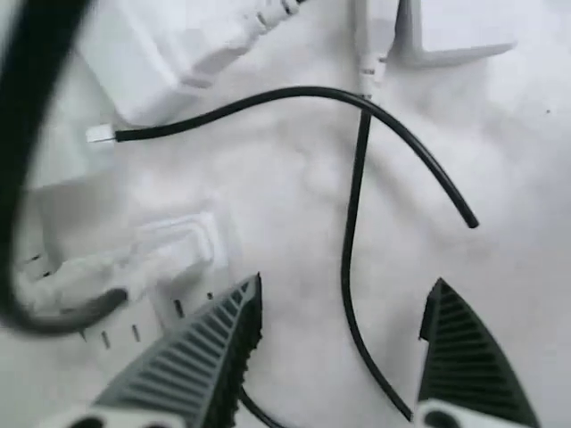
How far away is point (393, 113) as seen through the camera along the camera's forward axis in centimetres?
12.3

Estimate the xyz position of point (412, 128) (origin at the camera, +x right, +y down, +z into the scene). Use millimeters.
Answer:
(42, -25, 125)

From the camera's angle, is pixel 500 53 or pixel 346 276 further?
pixel 346 276

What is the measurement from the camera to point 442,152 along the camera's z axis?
0.416 ft

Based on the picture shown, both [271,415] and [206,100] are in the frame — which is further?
[271,415]

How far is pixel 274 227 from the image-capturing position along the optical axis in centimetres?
13.7

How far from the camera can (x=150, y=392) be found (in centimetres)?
8.4

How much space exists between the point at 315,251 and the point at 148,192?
0.196ft

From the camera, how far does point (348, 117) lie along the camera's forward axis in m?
0.124

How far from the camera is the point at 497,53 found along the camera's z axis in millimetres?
110

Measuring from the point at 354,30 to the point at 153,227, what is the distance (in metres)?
0.089

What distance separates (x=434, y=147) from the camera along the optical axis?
0.126 metres

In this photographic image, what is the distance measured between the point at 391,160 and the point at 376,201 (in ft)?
0.047

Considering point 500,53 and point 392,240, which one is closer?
point 500,53

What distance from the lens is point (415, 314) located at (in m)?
0.147

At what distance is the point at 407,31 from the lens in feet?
0.358

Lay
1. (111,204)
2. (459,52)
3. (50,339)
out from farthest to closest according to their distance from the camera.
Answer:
(50,339)
(111,204)
(459,52)

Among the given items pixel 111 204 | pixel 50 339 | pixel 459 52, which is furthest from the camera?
pixel 50 339

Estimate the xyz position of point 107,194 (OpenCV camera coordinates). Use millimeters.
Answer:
(-56, -5, 135)

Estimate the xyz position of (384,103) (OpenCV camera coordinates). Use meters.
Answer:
(0.033, -0.032, 0.122)

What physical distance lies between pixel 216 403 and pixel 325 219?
70mm

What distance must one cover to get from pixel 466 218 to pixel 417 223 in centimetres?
1.7

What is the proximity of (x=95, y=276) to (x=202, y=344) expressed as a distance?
58 millimetres
